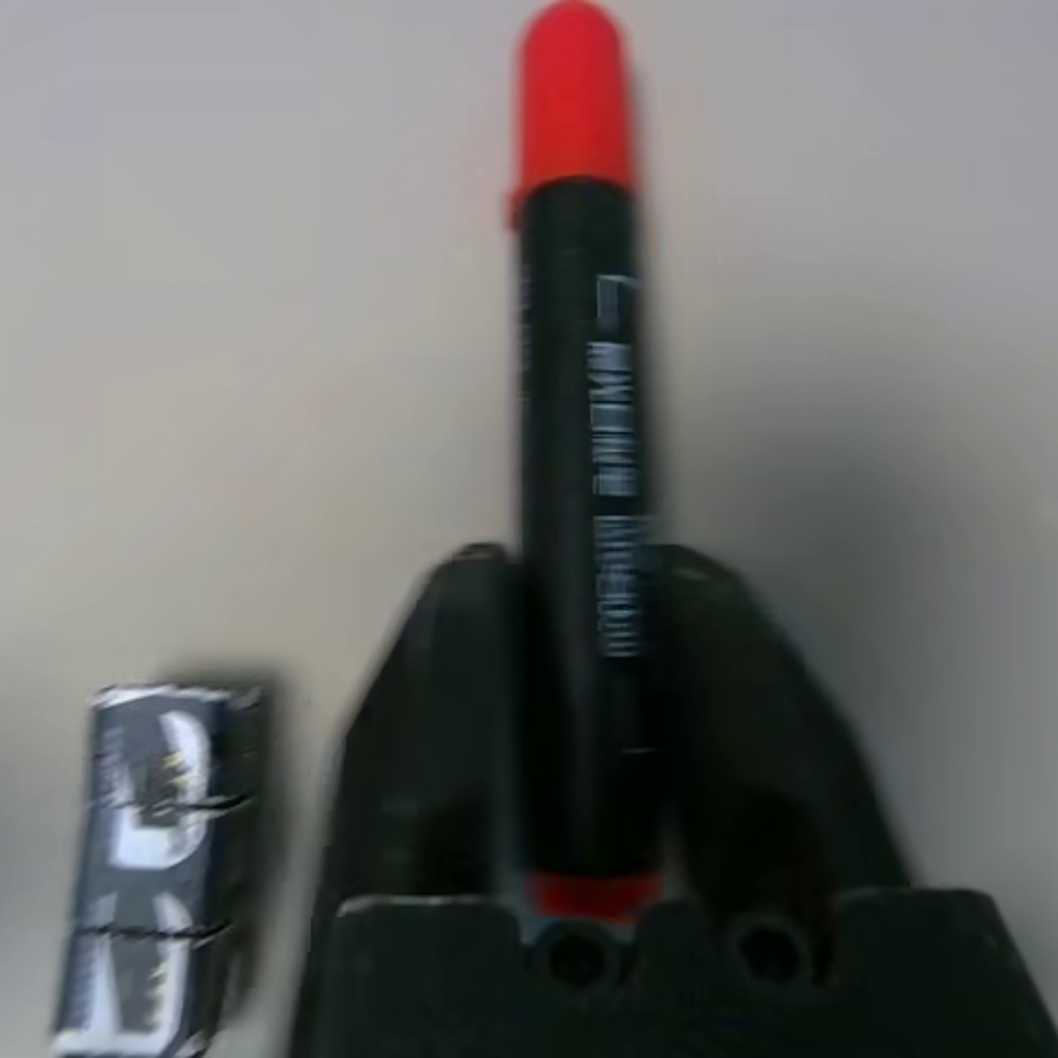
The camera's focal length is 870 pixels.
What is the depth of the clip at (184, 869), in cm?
10.5
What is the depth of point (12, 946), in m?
0.109
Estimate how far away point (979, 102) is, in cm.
14.1
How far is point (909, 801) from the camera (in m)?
0.118
